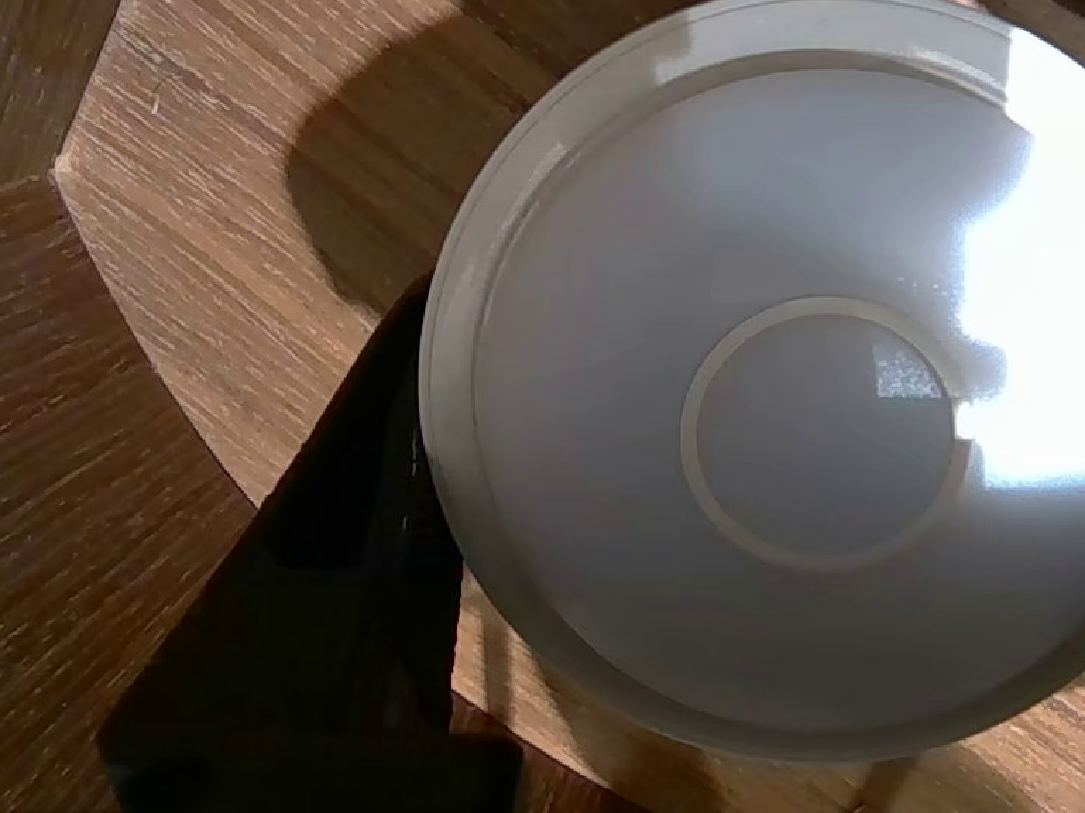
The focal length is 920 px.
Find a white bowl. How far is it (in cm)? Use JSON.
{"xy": [824, 222], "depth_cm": 7.2}
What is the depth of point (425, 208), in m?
0.154
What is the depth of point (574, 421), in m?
0.076
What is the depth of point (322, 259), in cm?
16.2
